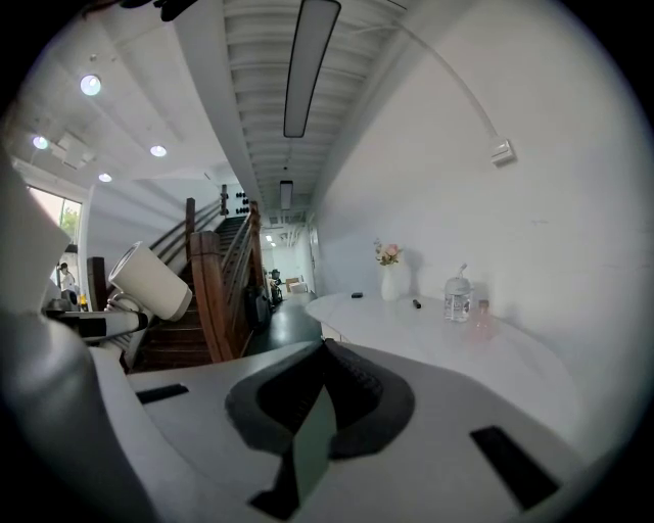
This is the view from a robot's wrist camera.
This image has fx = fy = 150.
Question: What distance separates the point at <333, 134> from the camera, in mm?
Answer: 1619 millimetres

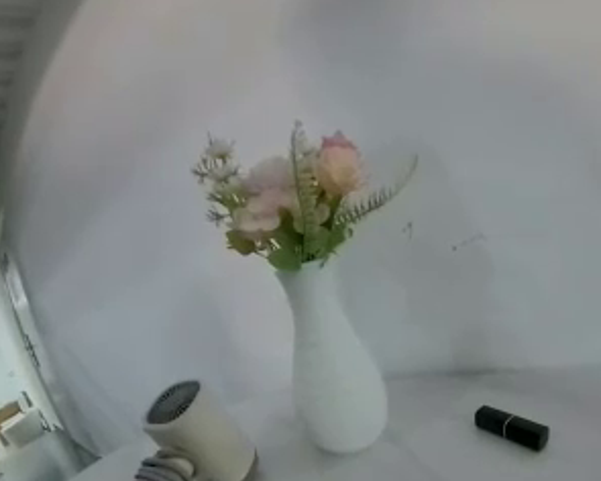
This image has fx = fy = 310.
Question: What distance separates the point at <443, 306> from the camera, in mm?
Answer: 390 millimetres

